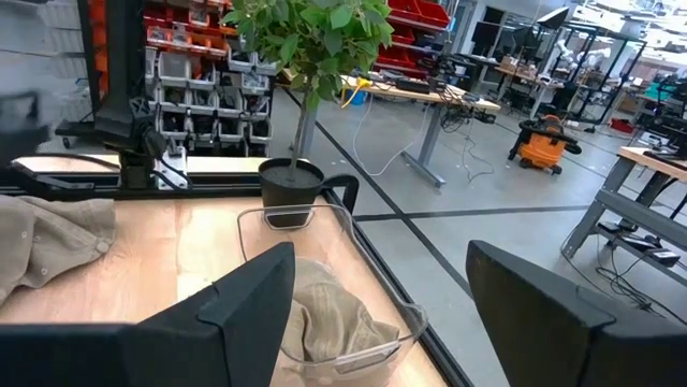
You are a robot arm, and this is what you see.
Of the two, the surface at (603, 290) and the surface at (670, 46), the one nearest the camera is the surface at (603, 290).
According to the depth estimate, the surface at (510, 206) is two hundred eighty-seven centimetres from the camera.
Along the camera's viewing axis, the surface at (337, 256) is sixty centimetres out.
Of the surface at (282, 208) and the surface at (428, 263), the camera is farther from the surface at (428, 263).
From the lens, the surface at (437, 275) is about one hundred ninety-one centimetres away.
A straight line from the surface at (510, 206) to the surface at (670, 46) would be three hundred eighty-five centimetres long.
